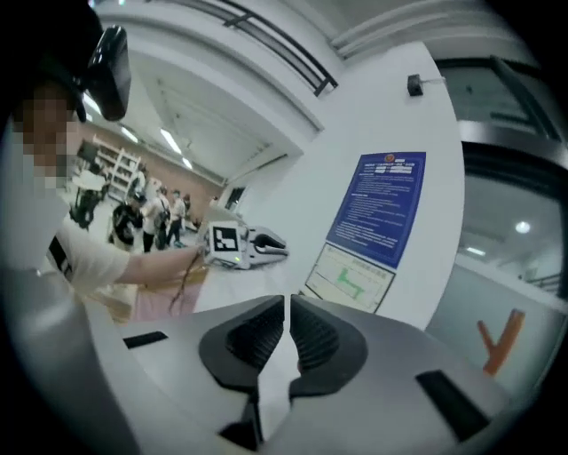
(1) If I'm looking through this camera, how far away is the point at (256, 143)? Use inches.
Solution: I'd say 69.1 inches.
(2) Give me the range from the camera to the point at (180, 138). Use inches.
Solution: Its depth is about 89.4 inches.
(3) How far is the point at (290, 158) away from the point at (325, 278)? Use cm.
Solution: Somewhere around 117.1 centimetres.
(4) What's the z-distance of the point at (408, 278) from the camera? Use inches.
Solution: Estimated at 11.4 inches.
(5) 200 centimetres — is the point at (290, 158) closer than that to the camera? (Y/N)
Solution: Y
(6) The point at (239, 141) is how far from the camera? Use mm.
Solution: The point at (239, 141) sits about 1867 millimetres away.
